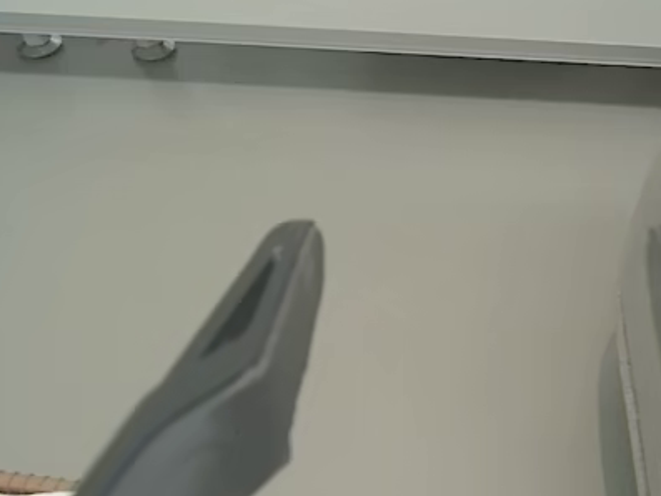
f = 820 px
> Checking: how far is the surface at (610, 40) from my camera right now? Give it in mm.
623 mm
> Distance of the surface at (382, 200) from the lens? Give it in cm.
64.3 cm
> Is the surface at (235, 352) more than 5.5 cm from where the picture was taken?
Yes
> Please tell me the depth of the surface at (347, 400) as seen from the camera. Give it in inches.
21.1 in
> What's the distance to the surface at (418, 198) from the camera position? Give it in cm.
64.0 cm
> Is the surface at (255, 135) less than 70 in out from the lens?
Yes
